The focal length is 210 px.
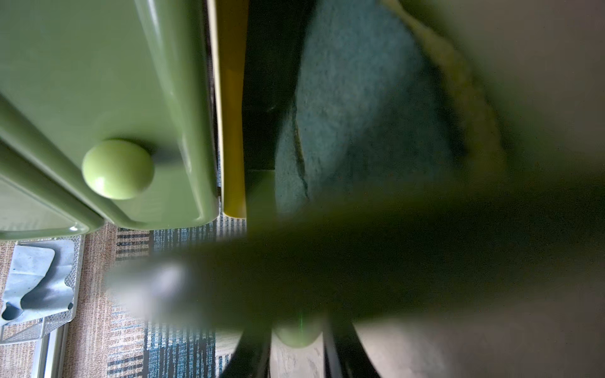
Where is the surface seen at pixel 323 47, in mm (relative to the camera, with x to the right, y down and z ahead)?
(9, -47, 76)

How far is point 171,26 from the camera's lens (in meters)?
0.058

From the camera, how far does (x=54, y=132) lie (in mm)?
80

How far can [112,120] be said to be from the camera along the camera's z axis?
7.9 cm

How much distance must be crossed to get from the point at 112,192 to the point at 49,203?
6.3 cm

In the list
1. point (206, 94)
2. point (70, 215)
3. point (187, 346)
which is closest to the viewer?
point (206, 94)

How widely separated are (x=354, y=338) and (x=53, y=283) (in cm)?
51.3

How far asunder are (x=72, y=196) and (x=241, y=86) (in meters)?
0.112

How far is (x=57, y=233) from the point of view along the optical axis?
0.462 ft

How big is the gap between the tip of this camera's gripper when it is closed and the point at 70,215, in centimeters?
14.4

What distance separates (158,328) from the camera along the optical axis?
48.3cm

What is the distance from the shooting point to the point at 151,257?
6.3cm

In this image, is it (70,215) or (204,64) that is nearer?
(204,64)

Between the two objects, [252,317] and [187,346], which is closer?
[252,317]

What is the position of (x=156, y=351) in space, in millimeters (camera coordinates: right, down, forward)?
(-319, 344, 476)

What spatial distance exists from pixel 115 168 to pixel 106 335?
0.588 metres

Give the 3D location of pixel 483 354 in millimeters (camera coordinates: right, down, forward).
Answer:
(54, 45, 61)

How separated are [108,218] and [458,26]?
194 millimetres

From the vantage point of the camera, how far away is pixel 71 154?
0.292 ft

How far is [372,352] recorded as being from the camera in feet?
0.355

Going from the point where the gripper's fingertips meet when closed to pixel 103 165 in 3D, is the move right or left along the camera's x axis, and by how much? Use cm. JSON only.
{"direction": "left", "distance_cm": 7.5}

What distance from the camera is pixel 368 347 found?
0.363 feet

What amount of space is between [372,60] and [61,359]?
696 mm

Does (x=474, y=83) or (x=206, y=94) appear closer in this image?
(x=474, y=83)

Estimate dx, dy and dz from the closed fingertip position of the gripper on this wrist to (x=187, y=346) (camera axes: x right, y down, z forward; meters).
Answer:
(-0.257, 0.295, 0.397)

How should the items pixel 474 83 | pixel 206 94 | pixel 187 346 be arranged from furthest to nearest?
1. pixel 187 346
2. pixel 206 94
3. pixel 474 83

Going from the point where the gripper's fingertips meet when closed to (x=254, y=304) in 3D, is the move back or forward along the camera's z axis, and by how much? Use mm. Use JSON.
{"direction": "back", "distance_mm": 34}
